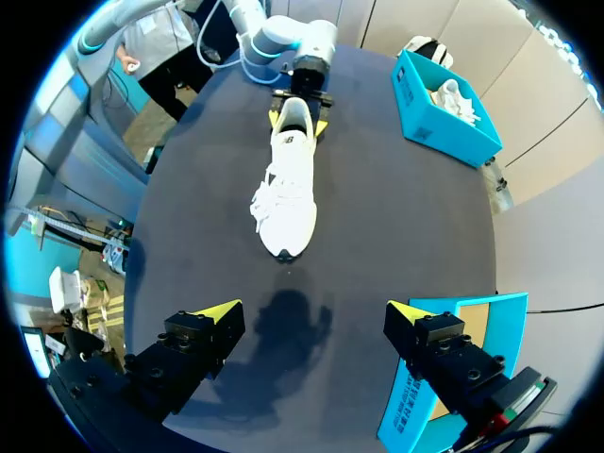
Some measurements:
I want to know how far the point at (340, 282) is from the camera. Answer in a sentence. The camera sees the point at (340, 282) at a depth of 35.5cm.
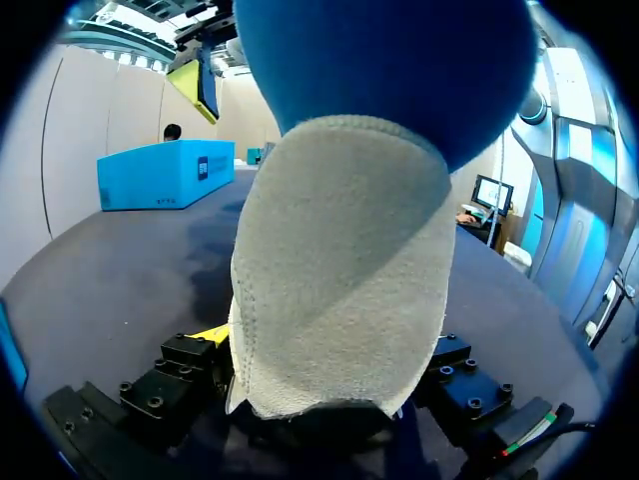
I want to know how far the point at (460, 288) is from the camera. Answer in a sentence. The camera sees the point at (460, 288) at a depth of 20.6cm.
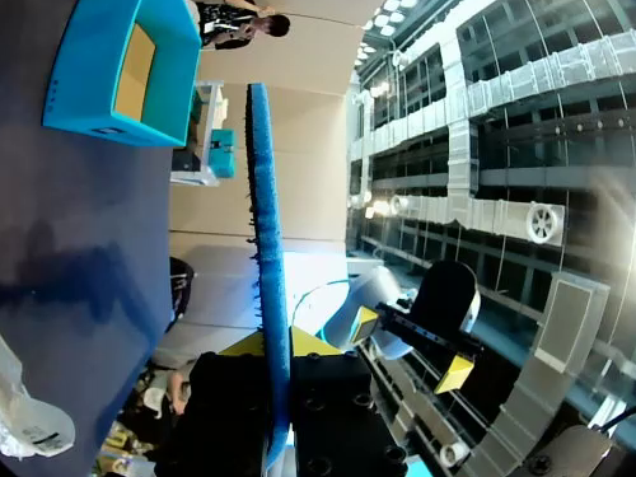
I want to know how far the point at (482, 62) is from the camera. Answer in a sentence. The camera sees the point at (482, 62) at a depth of 308.0cm.
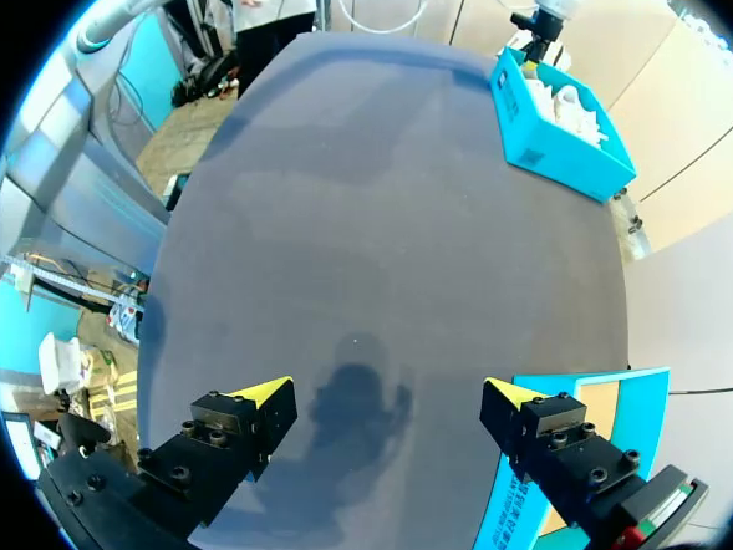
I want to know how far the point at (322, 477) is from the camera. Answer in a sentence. The camera sees the point at (322, 477) at a depth of 29.0cm.
